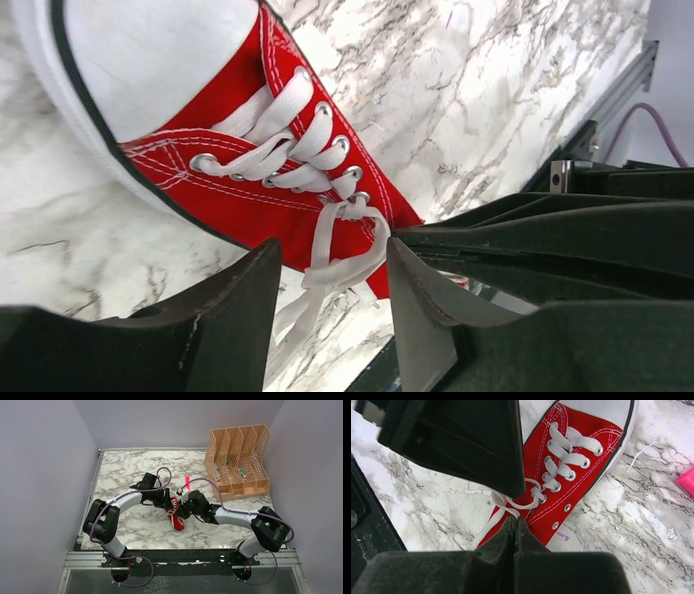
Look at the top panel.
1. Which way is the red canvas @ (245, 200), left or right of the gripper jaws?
Left for the red canvas @ (245, 200).
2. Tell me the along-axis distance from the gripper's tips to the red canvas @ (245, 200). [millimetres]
Approx. 19 millimetres.
